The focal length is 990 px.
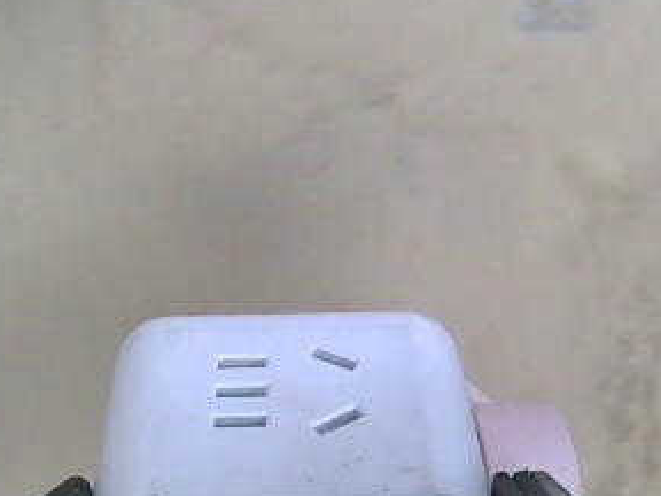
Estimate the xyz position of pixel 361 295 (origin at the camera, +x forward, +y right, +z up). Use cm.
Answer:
(28.7, 0.9, -1.4)

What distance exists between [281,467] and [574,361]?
197 millimetres

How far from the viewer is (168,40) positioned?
278 millimetres

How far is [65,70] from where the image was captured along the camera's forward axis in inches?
10.43

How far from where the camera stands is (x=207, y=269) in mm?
270

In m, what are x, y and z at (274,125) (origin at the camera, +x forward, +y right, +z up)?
(0.286, -0.016, 0.034)

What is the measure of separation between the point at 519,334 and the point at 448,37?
0.314 ft

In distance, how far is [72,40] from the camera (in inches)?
10.52

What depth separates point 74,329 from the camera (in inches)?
9.98

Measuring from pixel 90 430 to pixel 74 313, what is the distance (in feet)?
0.099

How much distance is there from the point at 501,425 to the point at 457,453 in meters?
0.022

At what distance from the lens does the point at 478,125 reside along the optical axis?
12.34 inches

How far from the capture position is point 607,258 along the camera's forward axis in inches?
12.78

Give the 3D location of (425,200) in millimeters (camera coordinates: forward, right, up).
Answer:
(301, 29, 14)

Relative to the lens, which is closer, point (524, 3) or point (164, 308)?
point (164, 308)

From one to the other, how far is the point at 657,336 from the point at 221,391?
0.220 m

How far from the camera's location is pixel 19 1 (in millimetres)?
264

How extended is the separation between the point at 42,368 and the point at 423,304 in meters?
0.111

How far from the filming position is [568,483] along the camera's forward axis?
0.150 metres
